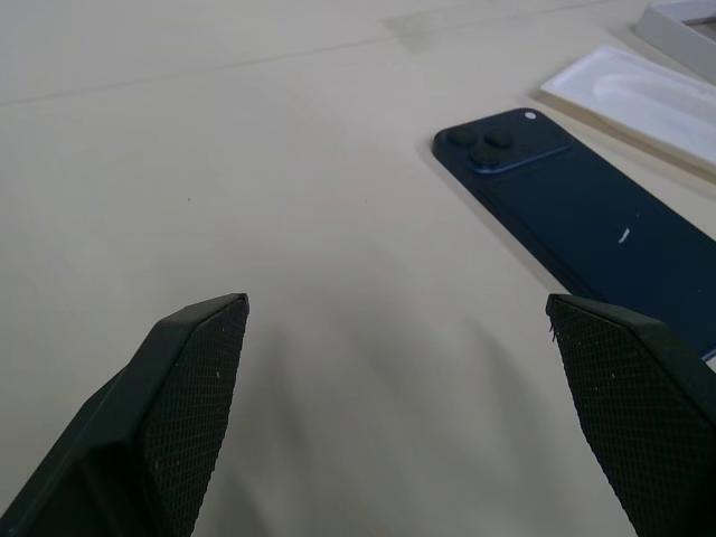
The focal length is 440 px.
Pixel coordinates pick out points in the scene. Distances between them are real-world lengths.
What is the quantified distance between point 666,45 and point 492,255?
0.890ft

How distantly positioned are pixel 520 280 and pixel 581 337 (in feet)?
0.321

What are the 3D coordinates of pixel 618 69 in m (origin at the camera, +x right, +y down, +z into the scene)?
(0.180, -0.139, 0.301)

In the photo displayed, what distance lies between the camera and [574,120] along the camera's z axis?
0.261 metres

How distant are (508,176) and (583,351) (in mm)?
146

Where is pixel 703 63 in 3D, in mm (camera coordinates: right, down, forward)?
(243, -145, 306)

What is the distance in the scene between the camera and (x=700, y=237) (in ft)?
0.649

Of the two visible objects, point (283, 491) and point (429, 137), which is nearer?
point (283, 491)

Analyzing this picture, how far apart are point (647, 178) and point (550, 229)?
0.083 metres

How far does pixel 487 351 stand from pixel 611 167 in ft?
0.458

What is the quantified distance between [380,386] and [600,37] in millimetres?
342

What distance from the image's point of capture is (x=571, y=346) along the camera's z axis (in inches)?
3.65

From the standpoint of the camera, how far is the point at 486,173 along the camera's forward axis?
21.4 centimetres

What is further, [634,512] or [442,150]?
[442,150]

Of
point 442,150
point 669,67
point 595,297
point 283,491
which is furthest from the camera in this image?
point 669,67

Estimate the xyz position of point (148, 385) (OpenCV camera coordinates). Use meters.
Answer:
(-0.030, 0.016, 0.062)

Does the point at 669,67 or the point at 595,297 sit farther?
the point at 669,67

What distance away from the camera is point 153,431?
0.059 meters

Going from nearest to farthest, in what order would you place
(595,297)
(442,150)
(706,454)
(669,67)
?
(706,454), (595,297), (442,150), (669,67)

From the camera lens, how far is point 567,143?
232 millimetres

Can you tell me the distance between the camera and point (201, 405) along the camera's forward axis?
0.073 metres

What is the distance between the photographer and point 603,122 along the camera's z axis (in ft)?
0.860

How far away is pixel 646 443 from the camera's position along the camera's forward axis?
0.068 m
